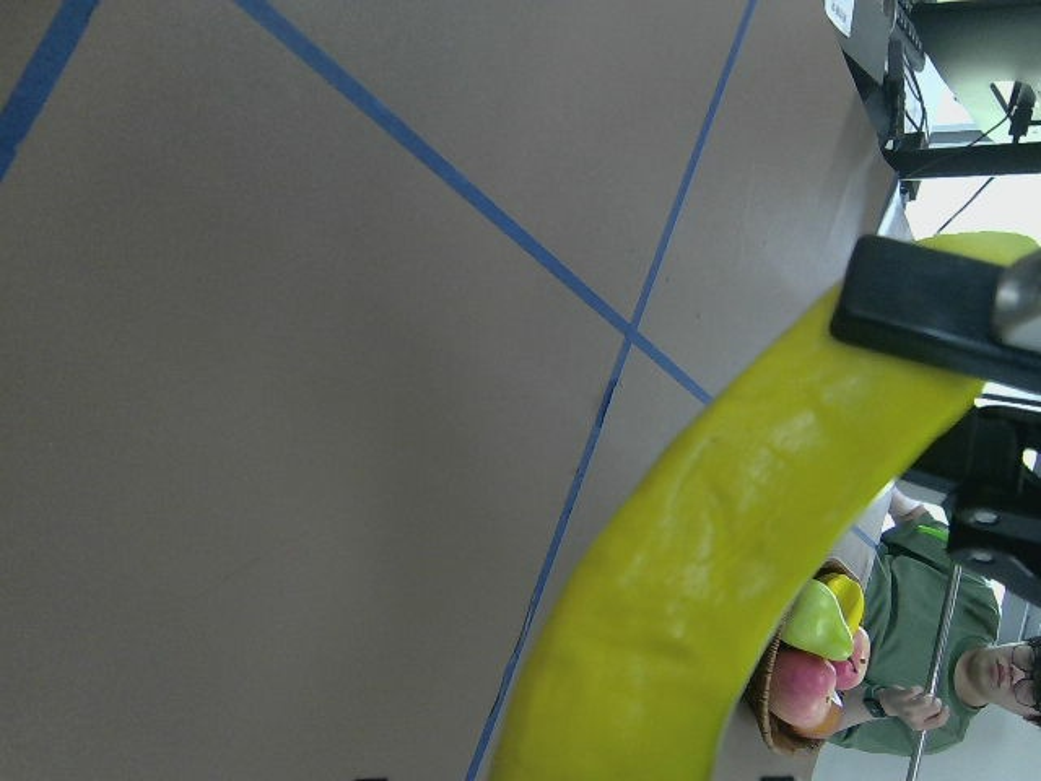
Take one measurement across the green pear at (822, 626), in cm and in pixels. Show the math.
True span ~ 6.1 cm
Edges: (811, 651), (835, 600)
Span in pixels = sqrt((835 - 811)**2 + (651 - 600)**2) = 56 px
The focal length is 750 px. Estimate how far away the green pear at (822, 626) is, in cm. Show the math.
Distance from the camera = focal length * true span / span in pixels = 750 * 6.1 / 56 = 81.7 cm
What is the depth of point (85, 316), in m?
0.292
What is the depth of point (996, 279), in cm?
14.8
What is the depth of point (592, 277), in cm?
52.3
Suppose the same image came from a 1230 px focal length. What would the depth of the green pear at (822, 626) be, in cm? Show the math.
Distance from the camera = focal length * true span / span in pixels = 1230 * 6.1 / 56 = 134.0 cm
